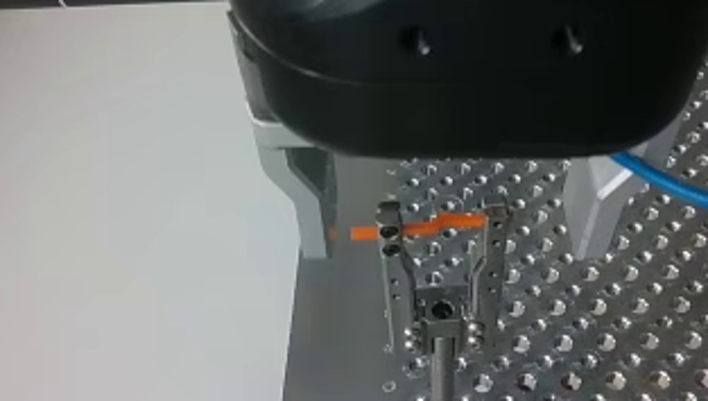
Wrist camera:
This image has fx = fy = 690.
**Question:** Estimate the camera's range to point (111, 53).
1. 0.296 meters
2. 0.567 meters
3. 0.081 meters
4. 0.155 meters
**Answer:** 2. 0.567 meters

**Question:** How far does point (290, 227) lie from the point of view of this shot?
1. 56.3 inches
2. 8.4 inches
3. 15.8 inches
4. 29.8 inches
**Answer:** 3. 15.8 inches

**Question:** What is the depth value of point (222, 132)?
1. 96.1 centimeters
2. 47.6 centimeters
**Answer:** 2. 47.6 centimeters

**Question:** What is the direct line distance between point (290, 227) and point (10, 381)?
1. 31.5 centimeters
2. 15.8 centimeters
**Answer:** 2. 15.8 centimeters

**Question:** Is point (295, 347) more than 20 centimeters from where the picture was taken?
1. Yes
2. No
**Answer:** 1. Yes

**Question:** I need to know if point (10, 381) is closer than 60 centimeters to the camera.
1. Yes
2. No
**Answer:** 1. Yes

